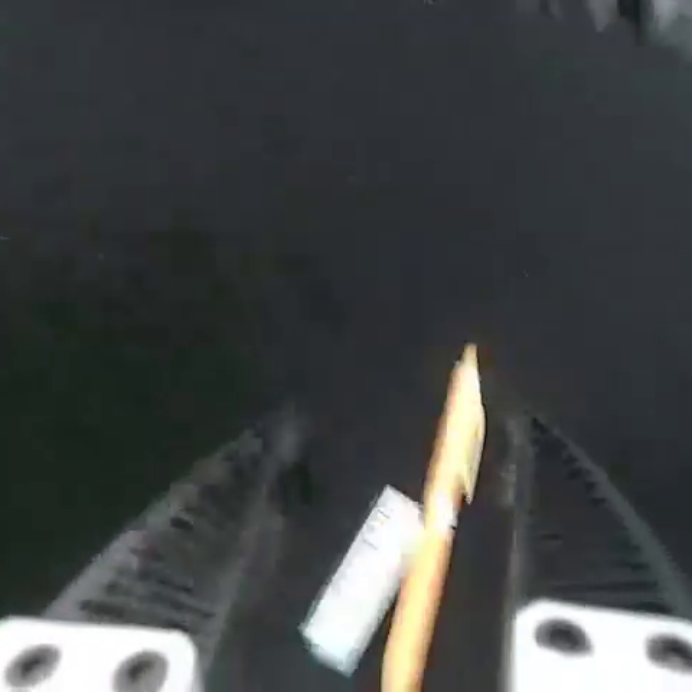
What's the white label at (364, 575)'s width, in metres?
Side to side, the width of the white label at (364, 575) is about 0.024 m.
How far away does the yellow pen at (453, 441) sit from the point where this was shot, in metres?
The depth of the yellow pen at (453, 441) is 0.270 m.
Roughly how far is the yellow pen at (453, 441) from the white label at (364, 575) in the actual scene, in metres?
Measured in 3D, the distance from the yellow pen at (453, 441) to the white label at (364, 575) is 0.064 m.
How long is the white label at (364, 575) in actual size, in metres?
The span of the white label at (364, 575) along its longest direction is 0.066 m.
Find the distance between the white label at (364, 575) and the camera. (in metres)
The white label at (364, 575) appears at a camera distance of 0.247 m.
